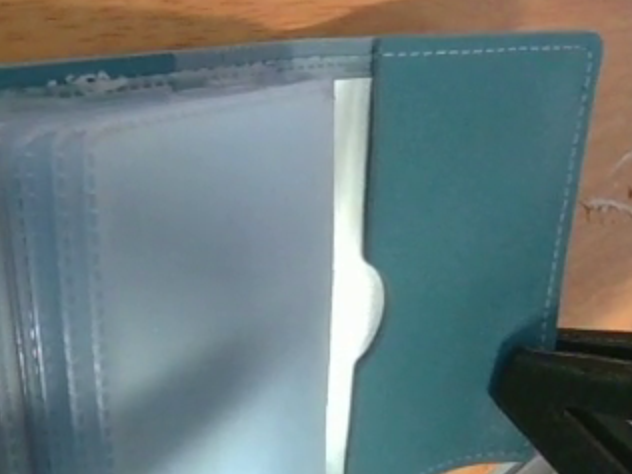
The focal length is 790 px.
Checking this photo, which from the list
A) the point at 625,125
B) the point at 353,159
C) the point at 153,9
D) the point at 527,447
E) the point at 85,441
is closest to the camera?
the point at 85,441

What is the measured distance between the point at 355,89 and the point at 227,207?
0.143 ft

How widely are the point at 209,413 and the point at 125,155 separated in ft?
0.131

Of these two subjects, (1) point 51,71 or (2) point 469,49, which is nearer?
(1) point 51,71

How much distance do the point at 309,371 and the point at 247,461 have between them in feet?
0.064

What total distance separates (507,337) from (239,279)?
92 millimetres

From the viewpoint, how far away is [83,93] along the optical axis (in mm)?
101

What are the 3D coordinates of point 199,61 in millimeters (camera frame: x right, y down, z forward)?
(-17, -25, 115)

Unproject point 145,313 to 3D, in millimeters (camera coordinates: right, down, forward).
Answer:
(-21, 9, 93)

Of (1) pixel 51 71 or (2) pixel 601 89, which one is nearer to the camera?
(1) pixel 51 71

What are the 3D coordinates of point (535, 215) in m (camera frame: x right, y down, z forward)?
(0.047, -0.004, 0.171)

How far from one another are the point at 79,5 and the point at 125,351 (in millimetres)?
45

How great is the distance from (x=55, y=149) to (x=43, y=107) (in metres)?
0.014

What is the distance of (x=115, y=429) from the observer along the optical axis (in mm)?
92

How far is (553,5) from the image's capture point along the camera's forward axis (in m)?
0.200

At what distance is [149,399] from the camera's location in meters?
0.097

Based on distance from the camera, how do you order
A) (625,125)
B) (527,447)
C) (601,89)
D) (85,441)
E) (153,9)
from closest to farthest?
1. (85,441)
2. (153,9)
3. (527,447)
4. (601,89)
5. (625,125)

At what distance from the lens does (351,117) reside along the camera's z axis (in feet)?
0.452

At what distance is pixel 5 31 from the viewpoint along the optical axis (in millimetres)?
94

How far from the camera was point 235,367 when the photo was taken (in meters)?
0.111

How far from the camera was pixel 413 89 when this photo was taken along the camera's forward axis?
0.144 m

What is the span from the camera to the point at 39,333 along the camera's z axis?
8.4 cm

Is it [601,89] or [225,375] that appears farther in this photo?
[601,89]
